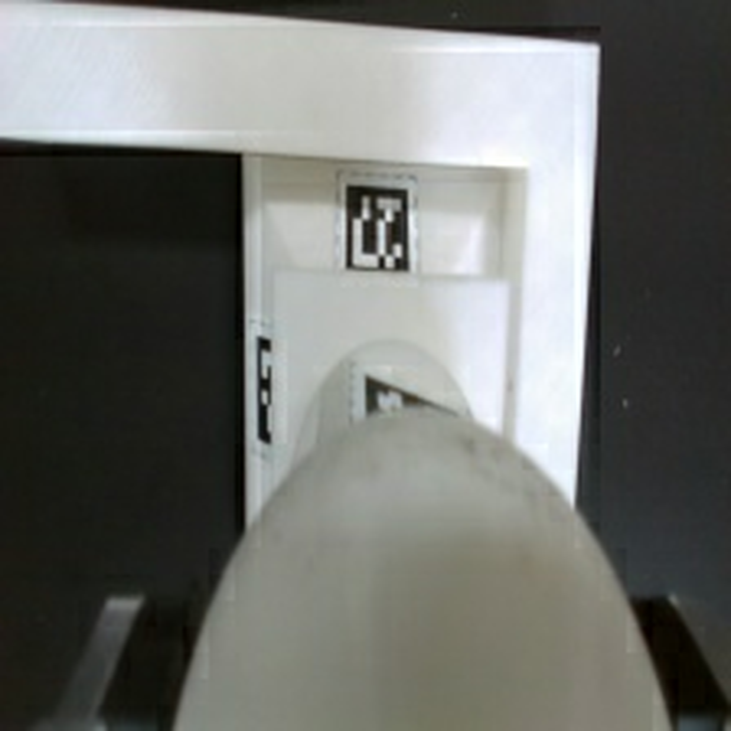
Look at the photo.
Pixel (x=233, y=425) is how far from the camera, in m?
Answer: Looks like 0.189 m.
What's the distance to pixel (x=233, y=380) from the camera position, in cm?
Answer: Roughly 18.7 cm from the viewpoint.
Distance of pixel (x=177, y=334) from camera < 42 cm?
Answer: yes
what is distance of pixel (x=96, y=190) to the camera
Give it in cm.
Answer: About 17.7 cm.
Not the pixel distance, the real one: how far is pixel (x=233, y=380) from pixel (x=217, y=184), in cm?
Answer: Somewhere around 3.9 cm.
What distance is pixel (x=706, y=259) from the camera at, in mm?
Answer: About 193 mm.
